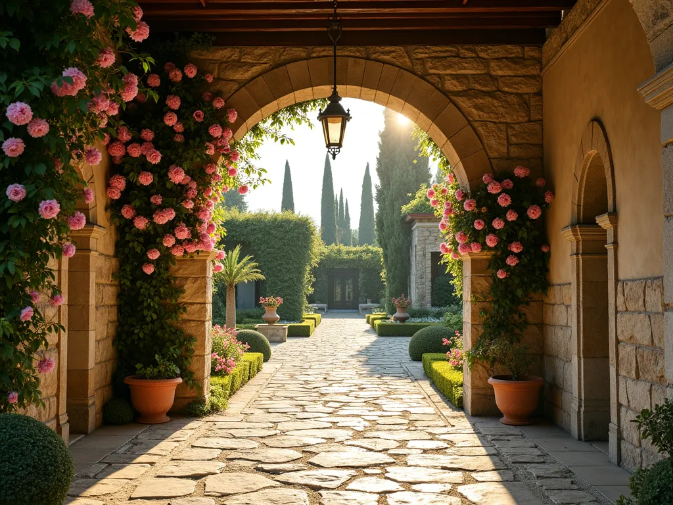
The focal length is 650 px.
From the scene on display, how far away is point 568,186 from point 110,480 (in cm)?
476

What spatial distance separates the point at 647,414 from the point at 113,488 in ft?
10.8

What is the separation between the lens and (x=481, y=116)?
7176 mm

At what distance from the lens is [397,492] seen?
4.26m

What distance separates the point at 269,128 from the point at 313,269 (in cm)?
2497

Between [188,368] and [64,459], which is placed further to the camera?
[188,368]

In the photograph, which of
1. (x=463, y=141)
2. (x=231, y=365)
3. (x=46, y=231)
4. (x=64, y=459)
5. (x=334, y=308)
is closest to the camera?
(x=64, y=459)

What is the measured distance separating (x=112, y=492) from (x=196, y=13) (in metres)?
4.63

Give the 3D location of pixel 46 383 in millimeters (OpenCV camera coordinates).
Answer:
(-2162, 972, 4848)

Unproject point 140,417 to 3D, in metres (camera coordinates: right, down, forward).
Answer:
(-1.97, 1.66, 6.56)

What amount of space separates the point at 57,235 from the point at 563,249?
15.1 ft

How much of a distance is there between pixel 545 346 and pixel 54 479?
17.1 ft

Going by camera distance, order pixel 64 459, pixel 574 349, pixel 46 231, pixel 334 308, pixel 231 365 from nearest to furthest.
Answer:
pixel 64 459, pixel 46 231, pixel 574 349, pixel 231 365, pixel 334 308

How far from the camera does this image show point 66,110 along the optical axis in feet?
13.6

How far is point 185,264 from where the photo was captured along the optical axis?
699cm

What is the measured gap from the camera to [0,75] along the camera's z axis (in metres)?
3.78

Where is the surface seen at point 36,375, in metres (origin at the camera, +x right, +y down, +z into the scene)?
(-2.11, 0.86, 4.57)

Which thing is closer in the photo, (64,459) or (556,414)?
(64,459)

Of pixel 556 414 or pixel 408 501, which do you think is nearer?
pixel 408 501

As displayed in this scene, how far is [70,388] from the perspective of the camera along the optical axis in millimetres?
5980

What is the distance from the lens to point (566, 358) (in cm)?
629

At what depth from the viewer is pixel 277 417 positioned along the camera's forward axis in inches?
271

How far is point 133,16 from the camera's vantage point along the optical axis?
464 centimetres
